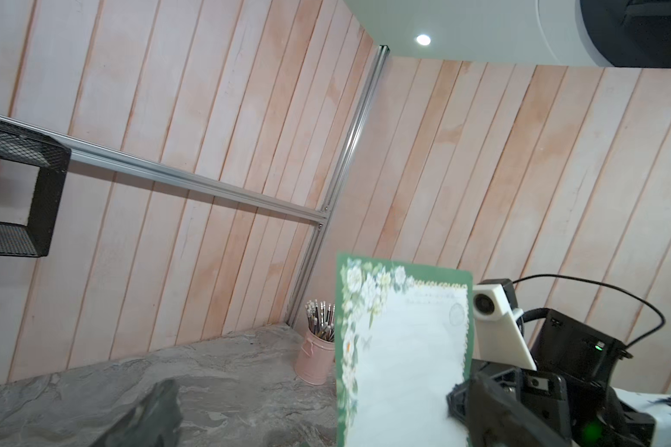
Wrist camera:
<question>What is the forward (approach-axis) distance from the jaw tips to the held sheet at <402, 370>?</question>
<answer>3.0 inches</answer>
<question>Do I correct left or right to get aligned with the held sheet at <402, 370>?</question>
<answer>Right</answer>
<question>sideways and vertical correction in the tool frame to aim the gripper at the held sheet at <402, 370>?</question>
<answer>Right 2.2 inches and down 3.6 inches</answer>
